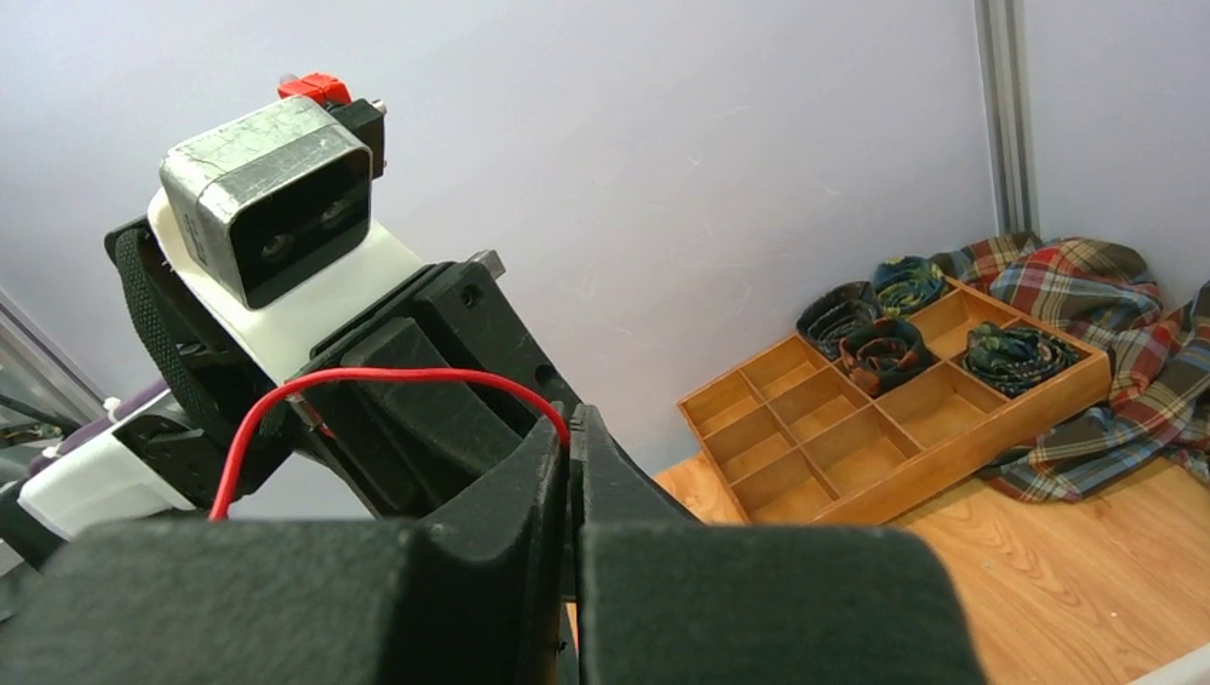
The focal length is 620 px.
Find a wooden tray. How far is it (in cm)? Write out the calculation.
Location: (829, 455)
Edge pixels: (728, 492), (1031, 319)
Span in the image = sqrt((1031 - 728)^2 + (492 - 319)^2) = 349 px
Actual span ≈ 34.1 cm
Distance = focal length * actual span / span in the image = 620 * 34.1 / 349 = 60.6 cm
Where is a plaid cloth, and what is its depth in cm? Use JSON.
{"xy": [1078, 281], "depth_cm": 61.4}
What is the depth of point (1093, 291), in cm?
60.2
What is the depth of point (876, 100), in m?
0.67
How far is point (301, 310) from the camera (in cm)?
17.0
